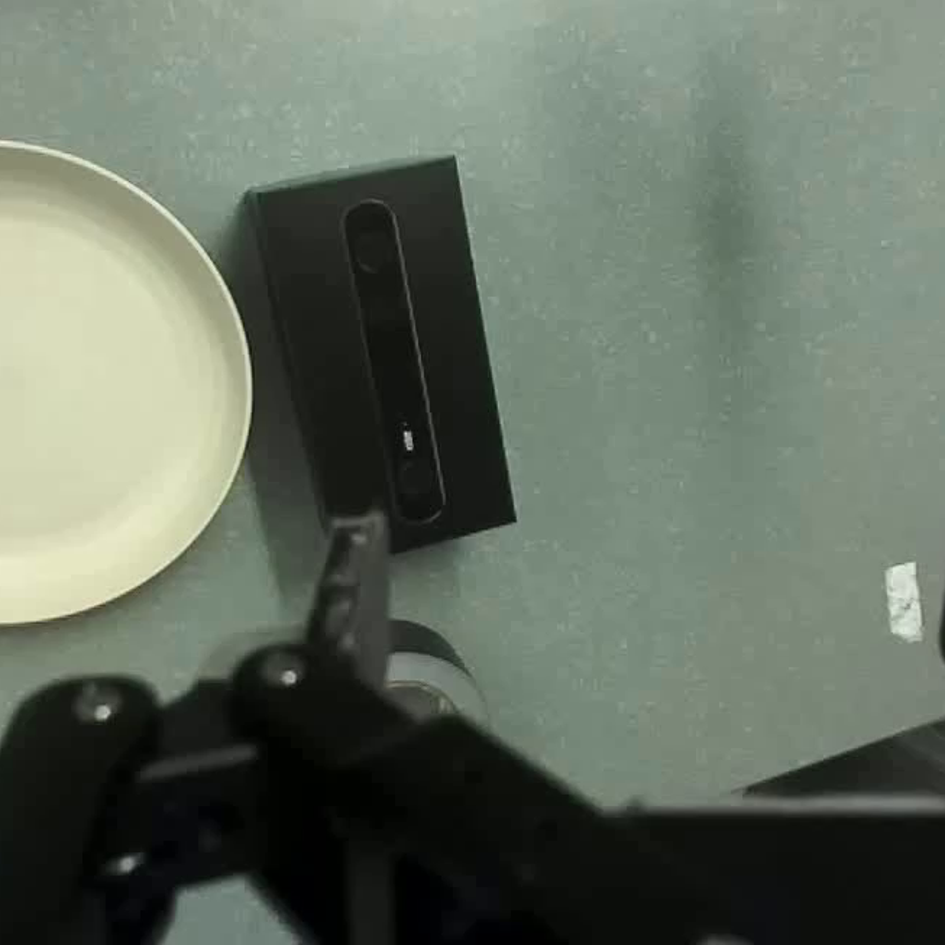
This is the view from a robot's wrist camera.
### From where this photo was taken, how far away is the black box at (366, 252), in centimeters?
53

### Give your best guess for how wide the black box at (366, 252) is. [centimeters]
10

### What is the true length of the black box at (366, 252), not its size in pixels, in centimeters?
20

